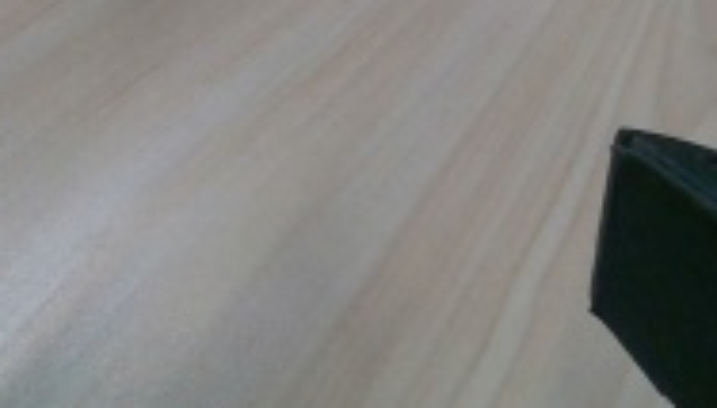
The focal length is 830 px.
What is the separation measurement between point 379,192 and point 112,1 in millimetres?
68

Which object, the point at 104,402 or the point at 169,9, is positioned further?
the point at 169,9

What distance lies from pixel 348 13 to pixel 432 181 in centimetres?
4.7

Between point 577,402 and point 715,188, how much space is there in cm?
7.3

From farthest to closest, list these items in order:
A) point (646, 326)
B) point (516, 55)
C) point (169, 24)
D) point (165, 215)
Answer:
point (516, 55) > point (169, 24) > point (165, 215) > point (646, 326)

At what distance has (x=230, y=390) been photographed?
130mm

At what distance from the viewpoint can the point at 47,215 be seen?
5.32 inches

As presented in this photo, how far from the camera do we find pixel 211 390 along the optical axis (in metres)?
0.129

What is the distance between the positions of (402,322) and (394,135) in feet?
0.136

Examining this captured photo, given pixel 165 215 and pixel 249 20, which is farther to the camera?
pixel 249 20

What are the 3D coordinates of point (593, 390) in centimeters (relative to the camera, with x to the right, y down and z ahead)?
(3.9, 3.1, 15.4)

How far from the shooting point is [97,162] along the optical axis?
144 millimetres

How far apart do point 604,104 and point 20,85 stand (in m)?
0.129

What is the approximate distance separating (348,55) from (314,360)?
72 mm

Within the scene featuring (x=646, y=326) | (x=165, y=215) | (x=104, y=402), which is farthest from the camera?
(x=165, y=215)

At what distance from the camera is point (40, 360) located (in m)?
0.122

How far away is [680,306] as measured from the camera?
0.293 feet

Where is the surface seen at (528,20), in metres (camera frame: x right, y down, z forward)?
(0.040, -0.045, 0.208)

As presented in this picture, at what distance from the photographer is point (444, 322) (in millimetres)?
151

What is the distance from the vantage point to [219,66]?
0.166m

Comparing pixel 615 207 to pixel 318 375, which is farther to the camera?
pixel 318 375

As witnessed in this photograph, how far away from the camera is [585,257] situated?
0.170 m

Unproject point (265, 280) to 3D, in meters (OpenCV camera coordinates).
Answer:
(-0.016, 0.013, 0.143)
